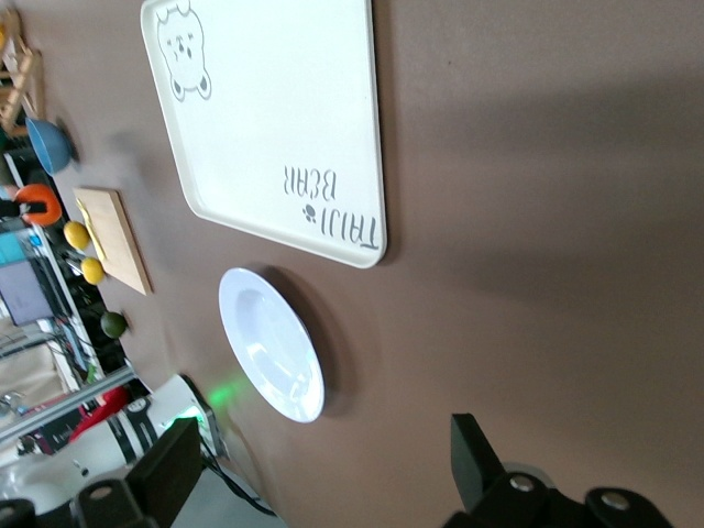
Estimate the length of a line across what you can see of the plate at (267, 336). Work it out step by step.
True size ≈ 21.6 cm
Edge pixels: (229, 271), (314, 419)
Apparent size = √((314 − 229)² + (419 − 271)²) = 171 px
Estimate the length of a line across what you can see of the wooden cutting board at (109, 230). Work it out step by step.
True size ≈ 24.1 cm
Edge pixels: (95, 189), (128, 285)
Apparent size = √((128 − 95)² + (285 − 189)²) = 102 px
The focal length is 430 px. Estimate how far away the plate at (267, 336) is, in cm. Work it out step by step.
Depth = focal length × true size / apparent size = 430 × 21.6 / 171 = 54.3 cm
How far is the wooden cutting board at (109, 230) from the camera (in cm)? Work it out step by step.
Depth = focal length × true size / apparent size = 430 × 24.1 / 102 = 101.6 cm
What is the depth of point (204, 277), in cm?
71.6
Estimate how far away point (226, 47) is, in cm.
43.5
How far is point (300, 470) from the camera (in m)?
0.720
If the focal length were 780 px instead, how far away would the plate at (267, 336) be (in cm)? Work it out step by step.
Depth = focal length × true size / apparent size = 780 × 21.6 / 171 = 98.5 cm
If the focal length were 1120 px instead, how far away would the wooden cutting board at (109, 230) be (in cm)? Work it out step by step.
Depth = focal length × true size / apparent size = 1120 × 24.1 / 102 = 264.6 cm
